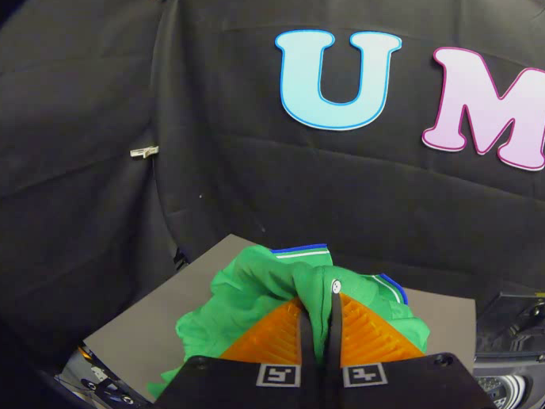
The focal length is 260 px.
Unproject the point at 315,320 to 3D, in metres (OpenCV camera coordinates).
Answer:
(0.018, 0.067, 0.114)

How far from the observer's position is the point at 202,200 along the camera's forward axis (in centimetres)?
104.7

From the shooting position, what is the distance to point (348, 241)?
2.607ft

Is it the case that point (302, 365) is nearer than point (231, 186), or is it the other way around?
point (302, 365)

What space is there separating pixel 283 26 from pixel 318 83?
0.242m

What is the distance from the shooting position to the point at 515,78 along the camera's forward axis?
0.326 metres

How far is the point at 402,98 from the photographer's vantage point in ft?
1.708

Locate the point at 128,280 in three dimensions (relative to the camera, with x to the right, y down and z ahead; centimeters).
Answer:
(-61.0, 36.0, 87.8)

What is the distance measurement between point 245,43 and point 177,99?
367mm

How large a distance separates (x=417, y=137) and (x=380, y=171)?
0.148 m

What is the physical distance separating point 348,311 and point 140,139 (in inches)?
38.60

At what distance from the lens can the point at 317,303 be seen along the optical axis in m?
0.126

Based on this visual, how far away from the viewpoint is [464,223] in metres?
0.578

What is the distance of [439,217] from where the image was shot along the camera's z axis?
0.610 metres

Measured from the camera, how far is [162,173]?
0.964 m

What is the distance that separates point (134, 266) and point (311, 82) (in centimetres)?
100.3

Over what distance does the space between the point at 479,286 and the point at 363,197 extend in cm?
58.3

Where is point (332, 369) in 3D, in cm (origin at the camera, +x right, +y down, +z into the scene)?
(1.7, 7.2, 7.4)

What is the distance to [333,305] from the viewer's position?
0.124m

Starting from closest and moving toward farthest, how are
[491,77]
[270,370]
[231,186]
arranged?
[270,370], [491,77], [231,186]

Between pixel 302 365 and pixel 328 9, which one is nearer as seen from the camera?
pixel 302 365

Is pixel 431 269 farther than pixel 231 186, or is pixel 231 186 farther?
pixel 231 186

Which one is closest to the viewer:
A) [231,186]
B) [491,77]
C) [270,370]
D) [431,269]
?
[270,370]
